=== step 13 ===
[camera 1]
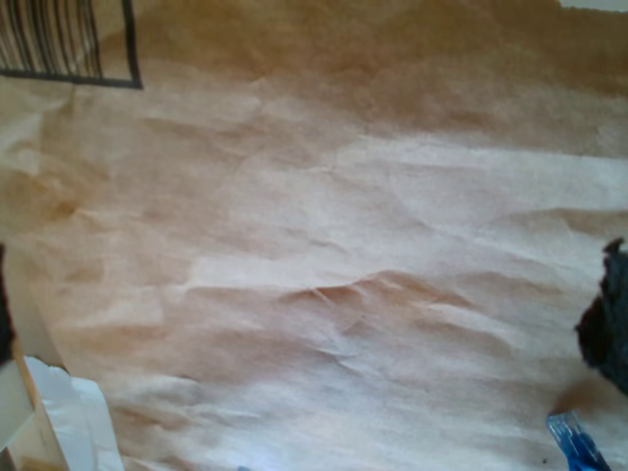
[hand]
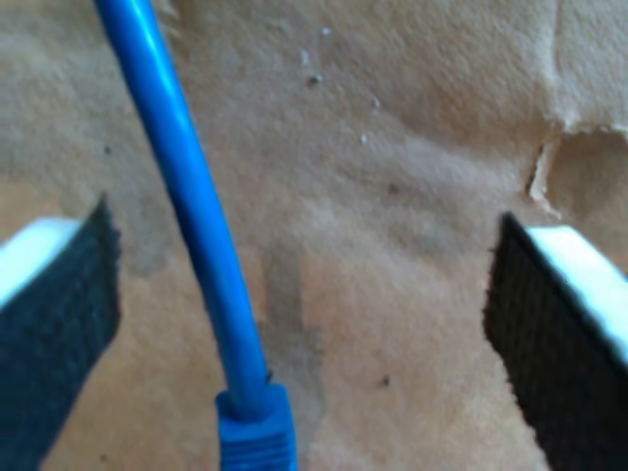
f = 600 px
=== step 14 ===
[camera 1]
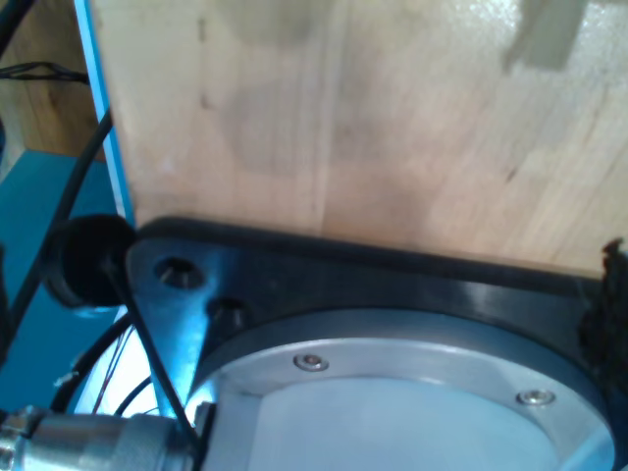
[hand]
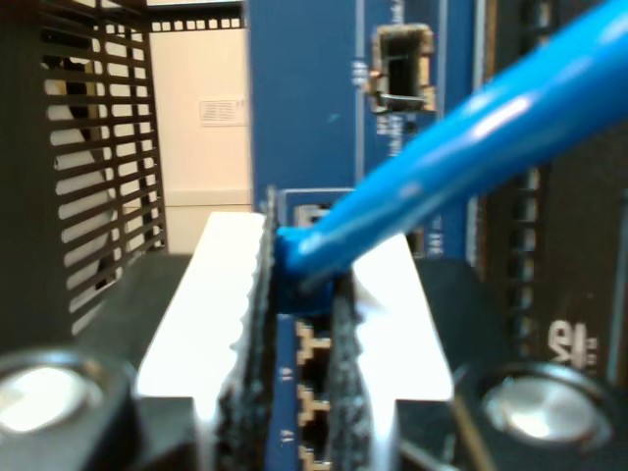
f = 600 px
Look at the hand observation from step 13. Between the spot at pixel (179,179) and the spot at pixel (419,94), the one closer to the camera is the spot at pixel (179,179).
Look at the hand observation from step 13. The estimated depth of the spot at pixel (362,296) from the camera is 9.8 centimetres.
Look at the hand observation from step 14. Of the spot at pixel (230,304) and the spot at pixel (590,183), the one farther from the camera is the spot at pixel (590,183).
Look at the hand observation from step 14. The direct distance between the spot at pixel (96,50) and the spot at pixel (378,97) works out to 34.8 centimetres.
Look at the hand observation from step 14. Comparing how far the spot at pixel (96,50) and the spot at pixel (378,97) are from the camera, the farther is the spot at pixel (96,50).
